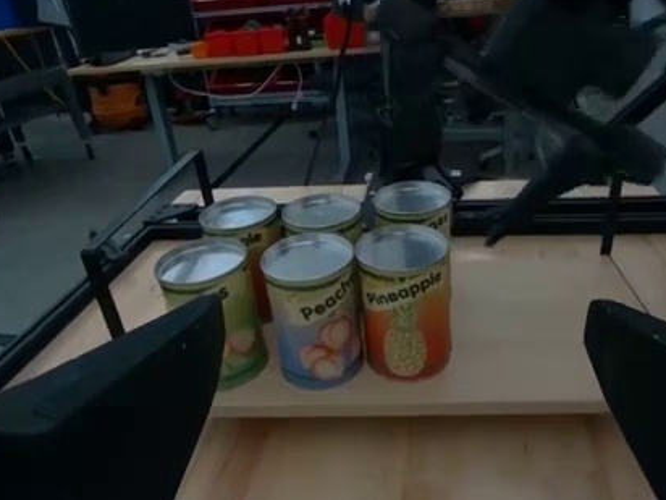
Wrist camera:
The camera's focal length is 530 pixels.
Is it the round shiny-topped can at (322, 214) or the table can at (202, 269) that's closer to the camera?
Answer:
the table can
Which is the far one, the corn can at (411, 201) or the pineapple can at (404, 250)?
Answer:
the corn can
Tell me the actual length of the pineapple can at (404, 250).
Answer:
114 millimeters
